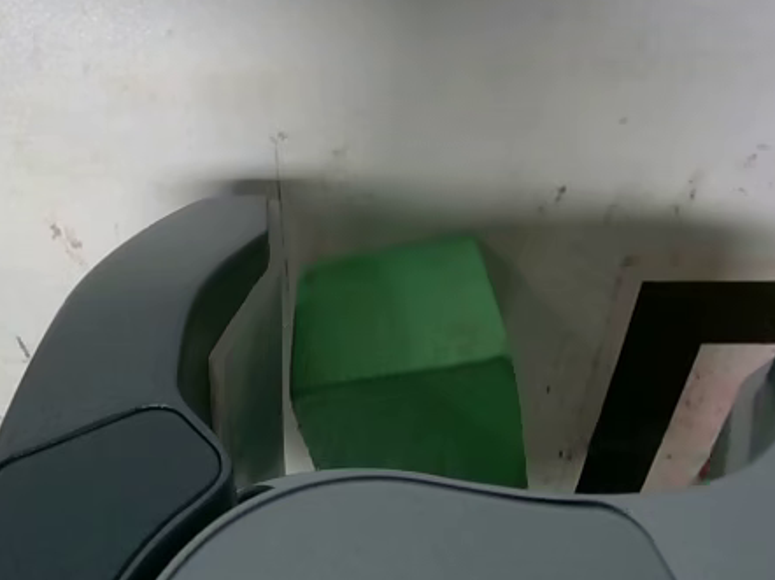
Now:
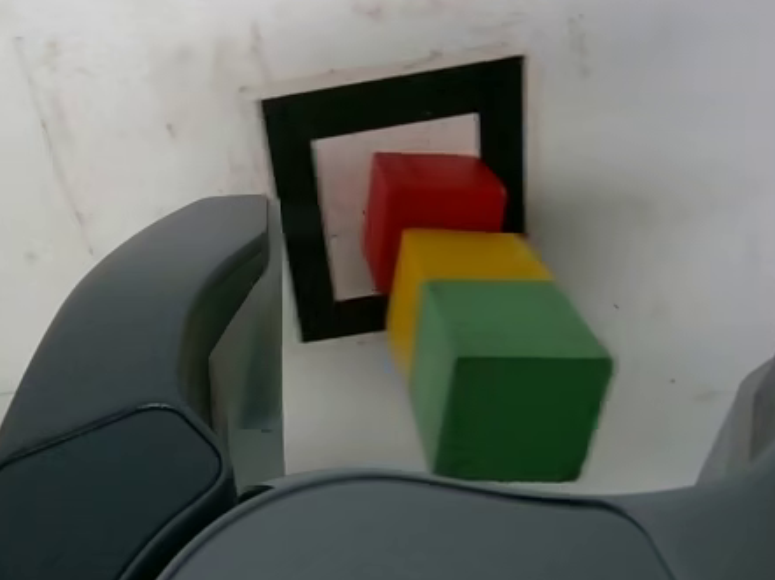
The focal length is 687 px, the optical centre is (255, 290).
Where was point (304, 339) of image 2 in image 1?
hidden
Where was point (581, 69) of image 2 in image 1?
out of view
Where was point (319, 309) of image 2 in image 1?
hidden
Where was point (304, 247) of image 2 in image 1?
[615, 463]
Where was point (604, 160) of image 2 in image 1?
out of view
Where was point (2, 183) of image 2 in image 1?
hidden
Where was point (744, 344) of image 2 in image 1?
out of view
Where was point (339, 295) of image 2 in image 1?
hidden
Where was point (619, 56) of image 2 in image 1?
out of view
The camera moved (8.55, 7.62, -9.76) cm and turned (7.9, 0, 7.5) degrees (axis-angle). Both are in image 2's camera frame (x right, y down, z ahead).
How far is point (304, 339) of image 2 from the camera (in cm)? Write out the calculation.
Same point in image 1: hidden, so can't triangulate
Estimated depth ≈ 29.5 cm
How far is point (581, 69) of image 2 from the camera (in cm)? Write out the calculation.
Same point in image 1: out of view, so can't triangulate
Estimated depth ≈ 24.0 cm
